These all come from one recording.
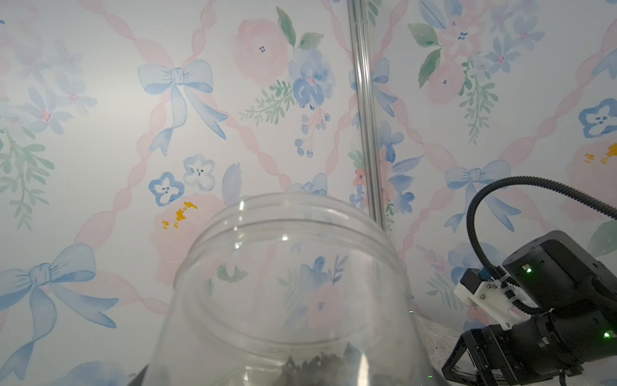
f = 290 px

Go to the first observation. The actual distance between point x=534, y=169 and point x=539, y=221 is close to one hundred three millimetres.
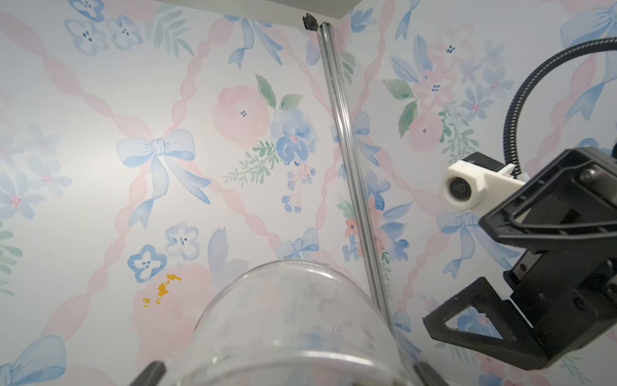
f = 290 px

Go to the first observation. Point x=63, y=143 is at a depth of four hundred sixty millimetres.
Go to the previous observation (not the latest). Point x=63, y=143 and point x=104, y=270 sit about two hundred eight millimetres from each other.
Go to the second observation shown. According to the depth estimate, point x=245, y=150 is six hundred seventy-nine millimetres from the camera.
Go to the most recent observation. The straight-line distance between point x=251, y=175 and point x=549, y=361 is five hundred eighty millimetres.
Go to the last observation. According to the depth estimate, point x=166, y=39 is six hundred two millimetres from the camera.
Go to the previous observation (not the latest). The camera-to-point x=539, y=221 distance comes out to six hundred twenty-seven millimetres.
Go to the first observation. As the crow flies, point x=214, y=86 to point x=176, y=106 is ninety-three millimetres.
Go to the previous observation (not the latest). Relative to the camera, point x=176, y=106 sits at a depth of five hundred seventy-two millimetres.
